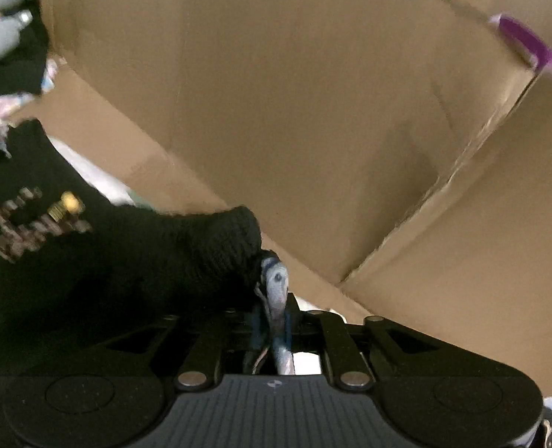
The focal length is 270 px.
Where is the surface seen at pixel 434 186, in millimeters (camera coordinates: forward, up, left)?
(123, 19, -79)

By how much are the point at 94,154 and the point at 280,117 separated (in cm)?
21.2

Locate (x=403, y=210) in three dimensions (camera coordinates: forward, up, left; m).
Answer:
(0.144, 0.008, -0.071)

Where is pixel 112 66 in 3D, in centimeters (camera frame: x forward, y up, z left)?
(25.6, 19.5, 19.9)

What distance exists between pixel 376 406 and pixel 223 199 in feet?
0.740

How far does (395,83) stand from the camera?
11.3 cm

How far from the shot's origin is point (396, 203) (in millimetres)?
146

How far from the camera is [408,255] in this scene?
153 mm

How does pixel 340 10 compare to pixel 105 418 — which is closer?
pixel 105 418

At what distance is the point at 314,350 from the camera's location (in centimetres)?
9.0

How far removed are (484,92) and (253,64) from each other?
0.442 ft

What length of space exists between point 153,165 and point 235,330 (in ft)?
0.739

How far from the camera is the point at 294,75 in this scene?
0.145m

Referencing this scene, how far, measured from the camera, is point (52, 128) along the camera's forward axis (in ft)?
0.818

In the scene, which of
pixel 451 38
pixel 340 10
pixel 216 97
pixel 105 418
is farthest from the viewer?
pixel 216 97

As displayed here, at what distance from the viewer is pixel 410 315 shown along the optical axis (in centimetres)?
17.7

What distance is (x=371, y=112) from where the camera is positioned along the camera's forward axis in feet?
0.422

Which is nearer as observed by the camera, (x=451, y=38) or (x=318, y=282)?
(x=451, y=38)

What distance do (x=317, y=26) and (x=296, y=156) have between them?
84mm

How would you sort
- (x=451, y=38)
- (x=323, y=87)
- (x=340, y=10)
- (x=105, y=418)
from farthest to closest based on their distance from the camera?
(x=323, y=87), (x=340, y=10), (x=451, y=38), (x=105, y=418)

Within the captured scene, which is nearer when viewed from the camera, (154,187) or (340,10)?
(340,10)

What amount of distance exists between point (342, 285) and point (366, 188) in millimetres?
89

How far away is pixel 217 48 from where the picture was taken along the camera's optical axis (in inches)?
6.50
